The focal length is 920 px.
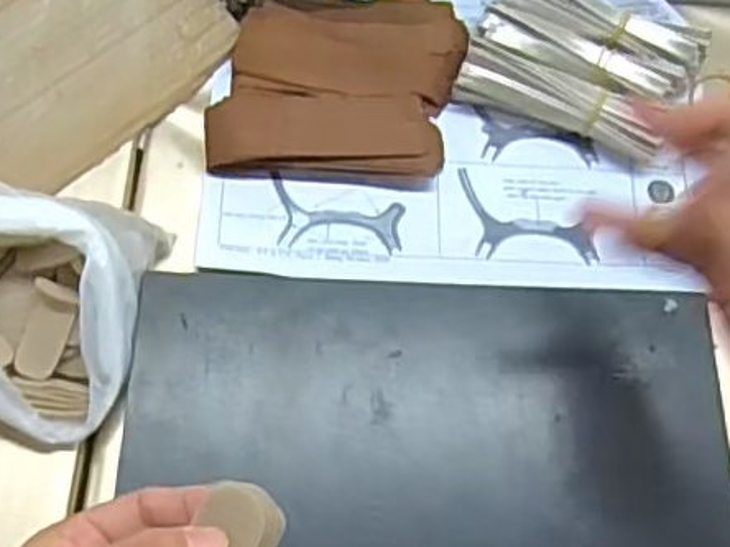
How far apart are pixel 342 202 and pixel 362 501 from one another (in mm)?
179

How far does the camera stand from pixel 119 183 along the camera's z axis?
528 mm

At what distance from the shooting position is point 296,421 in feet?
1.486

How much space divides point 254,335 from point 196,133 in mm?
145

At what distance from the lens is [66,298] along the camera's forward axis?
459 millimetres

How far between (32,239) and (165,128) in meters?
0.125

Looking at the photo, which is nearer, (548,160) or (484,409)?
(484,409)

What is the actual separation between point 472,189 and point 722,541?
8.95 inches

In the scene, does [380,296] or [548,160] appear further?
[548,160]

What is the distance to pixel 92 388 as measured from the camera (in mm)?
452

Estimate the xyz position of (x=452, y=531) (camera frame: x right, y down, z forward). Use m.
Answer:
(0.041, 0.122, 0.436)

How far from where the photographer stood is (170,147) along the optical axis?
543mm

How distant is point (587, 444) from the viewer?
463 millimetres

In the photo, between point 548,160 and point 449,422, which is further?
point 548,160

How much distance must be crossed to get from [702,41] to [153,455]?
0.401 metres

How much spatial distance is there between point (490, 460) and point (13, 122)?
31.8 cm

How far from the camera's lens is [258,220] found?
1.720ft

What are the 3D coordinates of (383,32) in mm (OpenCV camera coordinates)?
(11, -144, 555)

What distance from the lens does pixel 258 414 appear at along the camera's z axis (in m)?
0.454

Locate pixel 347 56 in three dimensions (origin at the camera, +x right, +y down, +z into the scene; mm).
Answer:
(-11, -130, 553)

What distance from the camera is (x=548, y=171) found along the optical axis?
552mm
